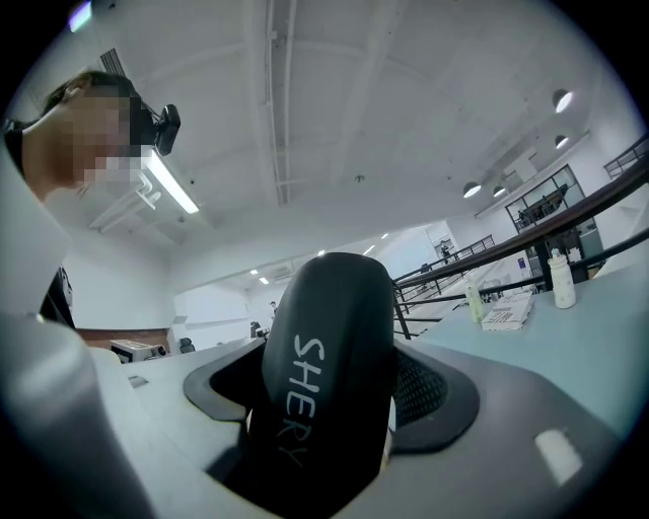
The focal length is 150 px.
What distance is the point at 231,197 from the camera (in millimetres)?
2698

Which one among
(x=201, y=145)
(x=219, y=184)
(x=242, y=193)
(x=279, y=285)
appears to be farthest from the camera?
(x=279, y=285)

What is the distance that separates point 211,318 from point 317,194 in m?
4.565

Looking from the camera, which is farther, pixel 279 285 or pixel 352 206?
pixel 279 285

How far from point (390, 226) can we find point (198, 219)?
4.652 meters

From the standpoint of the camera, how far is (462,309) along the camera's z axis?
0.713 metres

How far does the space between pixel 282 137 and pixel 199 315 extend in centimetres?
446.0

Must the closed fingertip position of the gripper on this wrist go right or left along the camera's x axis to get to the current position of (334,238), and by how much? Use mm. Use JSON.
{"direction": "right", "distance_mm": 273}

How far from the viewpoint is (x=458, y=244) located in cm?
470.4

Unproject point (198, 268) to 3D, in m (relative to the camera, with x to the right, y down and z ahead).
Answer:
(-2.786, 0.076, 2.885)

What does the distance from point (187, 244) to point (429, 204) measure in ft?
22.838

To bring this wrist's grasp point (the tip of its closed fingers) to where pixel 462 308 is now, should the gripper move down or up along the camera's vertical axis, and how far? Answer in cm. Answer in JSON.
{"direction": "down", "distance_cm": 21.7}

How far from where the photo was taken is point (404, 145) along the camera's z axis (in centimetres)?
277.2

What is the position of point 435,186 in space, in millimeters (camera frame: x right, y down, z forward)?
(3975, -2781, 4351)

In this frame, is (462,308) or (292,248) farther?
(292,248)

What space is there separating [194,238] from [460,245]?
846.6 cm

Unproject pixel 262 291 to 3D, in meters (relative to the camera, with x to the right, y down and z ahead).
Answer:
(-2.629, 1.161, 6.349)

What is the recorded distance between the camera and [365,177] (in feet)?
11.845

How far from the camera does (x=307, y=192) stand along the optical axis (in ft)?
11.542

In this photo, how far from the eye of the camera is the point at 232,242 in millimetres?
3092

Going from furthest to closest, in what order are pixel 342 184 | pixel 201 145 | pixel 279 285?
pixel 279 285
pixel 342 184
pixel 201 145

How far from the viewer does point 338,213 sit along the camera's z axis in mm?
3627

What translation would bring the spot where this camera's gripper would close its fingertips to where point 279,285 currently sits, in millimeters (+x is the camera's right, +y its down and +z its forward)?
(-1882, 848, 6396)

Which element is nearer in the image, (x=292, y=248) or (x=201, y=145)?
(x=201, y=145)

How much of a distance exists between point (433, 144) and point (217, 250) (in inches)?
226.95

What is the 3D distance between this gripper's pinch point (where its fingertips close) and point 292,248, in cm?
333.5

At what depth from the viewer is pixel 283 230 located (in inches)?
131.42
